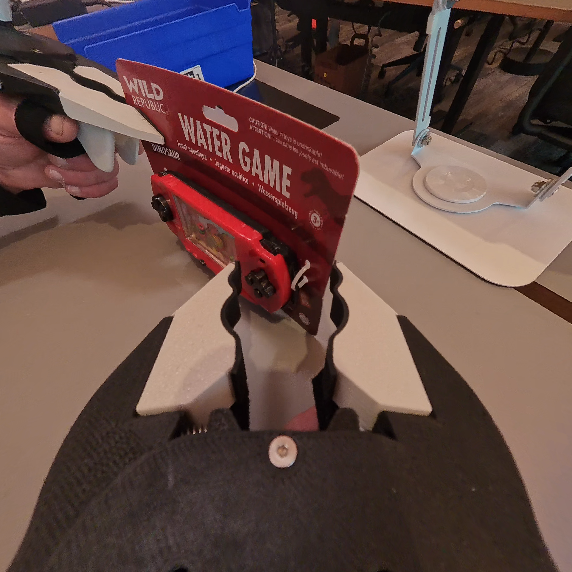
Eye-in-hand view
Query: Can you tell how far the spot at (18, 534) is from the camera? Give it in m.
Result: Around 0.149 m.
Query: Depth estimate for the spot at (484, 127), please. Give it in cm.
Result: Close to 168.2 cm.
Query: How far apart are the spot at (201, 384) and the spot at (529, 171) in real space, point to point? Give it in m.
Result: About 0.409 m apart.
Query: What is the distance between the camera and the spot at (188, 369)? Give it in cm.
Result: The spot at (188, 369) sits about 7.0 cm away.
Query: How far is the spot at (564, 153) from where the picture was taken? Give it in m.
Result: About 1.454 m from the camera.
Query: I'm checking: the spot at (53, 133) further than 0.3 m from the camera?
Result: No
